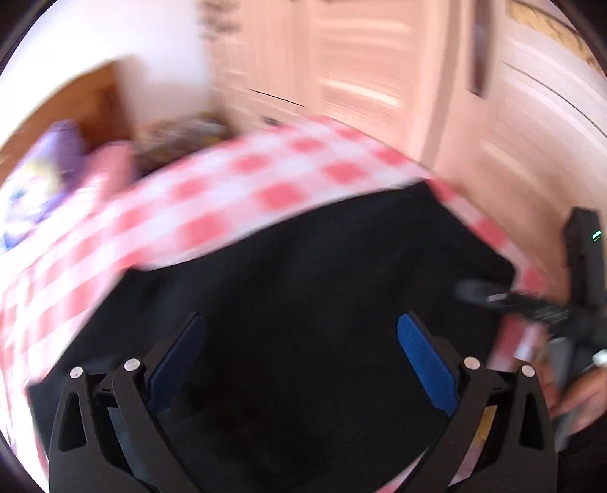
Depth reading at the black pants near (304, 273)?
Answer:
20.2cm.
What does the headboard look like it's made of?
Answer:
The headboard looks like wood.
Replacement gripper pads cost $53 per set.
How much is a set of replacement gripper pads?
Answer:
A set costs $53.
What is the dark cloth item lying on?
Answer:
It's lying on a bed with a red and white checked cover.
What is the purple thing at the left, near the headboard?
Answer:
It looks like a pillow or cushion with a printed pattern.
